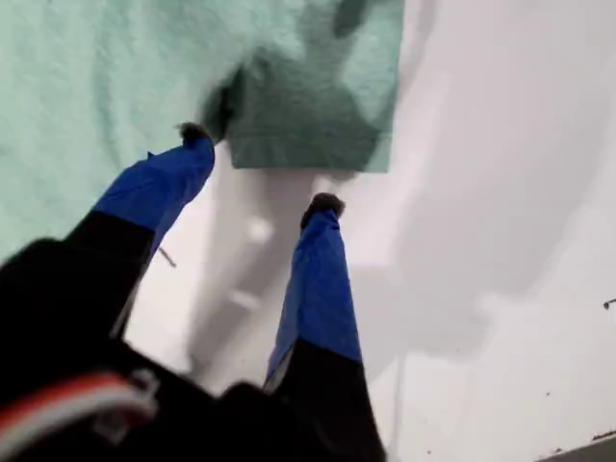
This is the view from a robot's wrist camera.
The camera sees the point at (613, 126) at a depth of one hundred ninety-three millimetres.
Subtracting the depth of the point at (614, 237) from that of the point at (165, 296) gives one hundred seven millimetres.
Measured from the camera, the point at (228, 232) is two hundred eighty-eight millimetres away.
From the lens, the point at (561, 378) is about two hundred thirty-one millimetres away.
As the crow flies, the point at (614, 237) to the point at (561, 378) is seventy-three millimetres.
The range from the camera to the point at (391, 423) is two hundred fifty-nine millimetres.
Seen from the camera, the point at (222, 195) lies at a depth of two hundred seventy-seven millimetres.
